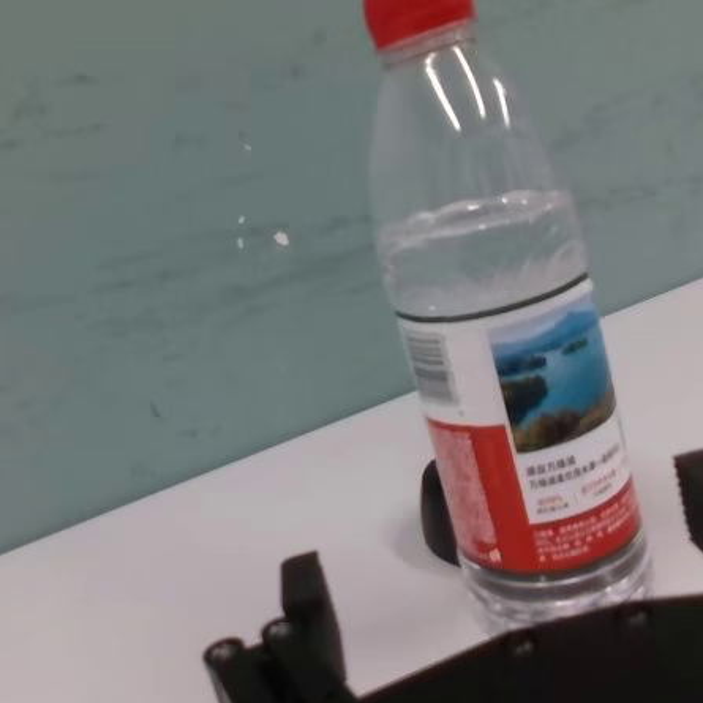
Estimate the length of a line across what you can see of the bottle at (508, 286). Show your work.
Physical size ≈ 5.9 cm
Endpoints: (397, 312), (586, 269)
Size in pixels = √((586 − 397)² + (312 − 269)²) = 194 px
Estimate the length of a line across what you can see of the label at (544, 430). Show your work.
Physical size ≈ 5.9 cm
Endpoints: (436, 454), (618, 414)
Size in pixels = √((618 − 436)² + (454 − 414)²) = 186 px
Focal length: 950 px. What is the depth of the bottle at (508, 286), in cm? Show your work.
Depth = focal length × physical size / size in pixels = 950 × 5.9 / 194 = 28.9 cm
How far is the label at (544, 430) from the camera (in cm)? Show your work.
Depth = focal length × physical size / size in pixels = 950 × 5.9 / 186 = 30.1 cm
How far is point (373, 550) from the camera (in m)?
0.432
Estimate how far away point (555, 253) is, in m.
0.284
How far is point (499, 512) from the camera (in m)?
0.304
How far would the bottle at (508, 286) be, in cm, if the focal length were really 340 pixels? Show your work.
Depth = focal length × physical size / size in pixels = 340 × 5.9 / 194 = 10.3 cm
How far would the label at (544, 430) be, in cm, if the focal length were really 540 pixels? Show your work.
Depth = focal length × physical size / size in pixels = 540 × 5.9 / 186 = 17.1 cm
